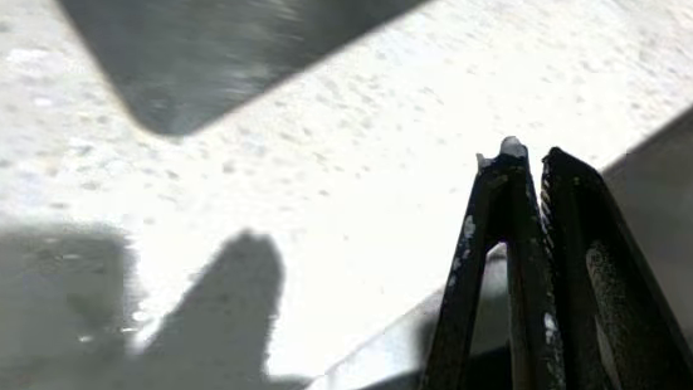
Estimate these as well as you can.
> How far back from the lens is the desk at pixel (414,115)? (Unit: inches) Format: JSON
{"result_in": 12.3}
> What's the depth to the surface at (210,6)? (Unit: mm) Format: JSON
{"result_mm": 525}
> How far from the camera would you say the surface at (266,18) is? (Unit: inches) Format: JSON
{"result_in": 21.0}
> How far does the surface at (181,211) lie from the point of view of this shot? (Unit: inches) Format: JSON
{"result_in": 11.2}
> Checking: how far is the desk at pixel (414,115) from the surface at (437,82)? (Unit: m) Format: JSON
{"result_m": 0.017}
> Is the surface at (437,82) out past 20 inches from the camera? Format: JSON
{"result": false}
